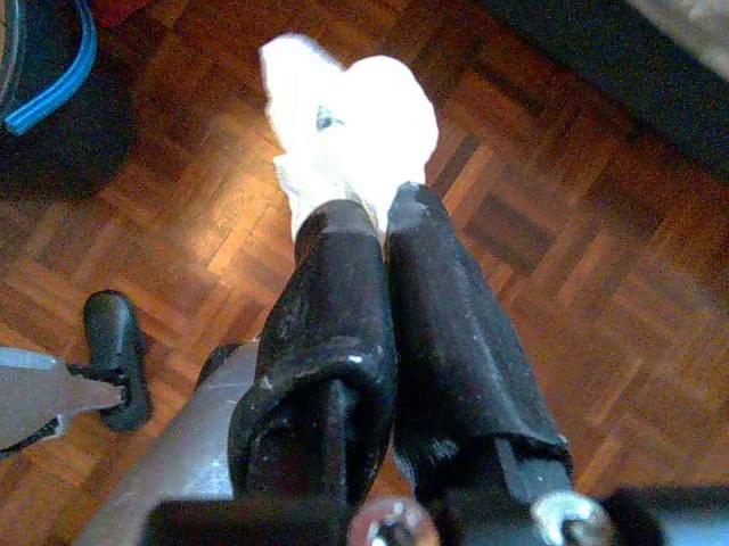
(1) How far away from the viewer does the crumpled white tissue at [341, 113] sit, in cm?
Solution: 9.5
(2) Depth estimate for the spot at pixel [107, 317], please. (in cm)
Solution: 61.3
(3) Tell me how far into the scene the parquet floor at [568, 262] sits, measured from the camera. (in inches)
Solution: 28.4
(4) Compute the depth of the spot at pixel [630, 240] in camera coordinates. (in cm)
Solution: 72.6
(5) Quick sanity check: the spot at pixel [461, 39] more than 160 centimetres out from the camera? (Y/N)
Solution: N
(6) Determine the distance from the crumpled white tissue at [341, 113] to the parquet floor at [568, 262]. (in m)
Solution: 0.706
